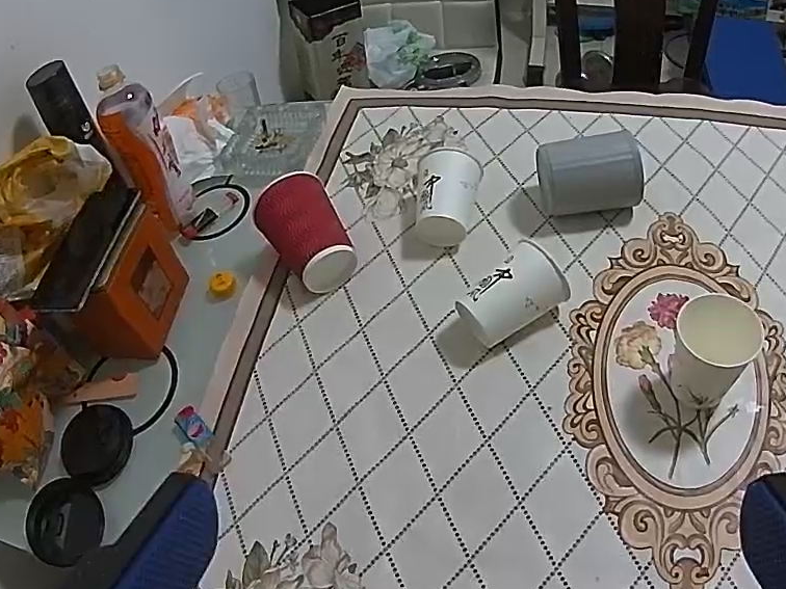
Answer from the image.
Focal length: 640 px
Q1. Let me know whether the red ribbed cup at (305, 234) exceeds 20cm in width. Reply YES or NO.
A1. NO

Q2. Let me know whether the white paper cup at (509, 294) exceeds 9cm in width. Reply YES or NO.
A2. NO

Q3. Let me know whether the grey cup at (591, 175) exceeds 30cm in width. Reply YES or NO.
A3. NO

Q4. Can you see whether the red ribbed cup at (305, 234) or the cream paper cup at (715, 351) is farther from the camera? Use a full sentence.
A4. Depth comparison of the red ribbed cup at (305, 234) and the cream paper cup at (715, 351): the farther is the red ribbed cup.

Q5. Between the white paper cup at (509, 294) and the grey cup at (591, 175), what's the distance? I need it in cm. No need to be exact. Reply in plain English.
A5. Straight-line distance, the white paper cup at (509, 294) to the grey cup at (591, 175): 17cm.

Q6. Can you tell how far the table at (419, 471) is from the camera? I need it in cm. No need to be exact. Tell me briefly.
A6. Measured from the camera, the table at (419, 471) is 52cm away.

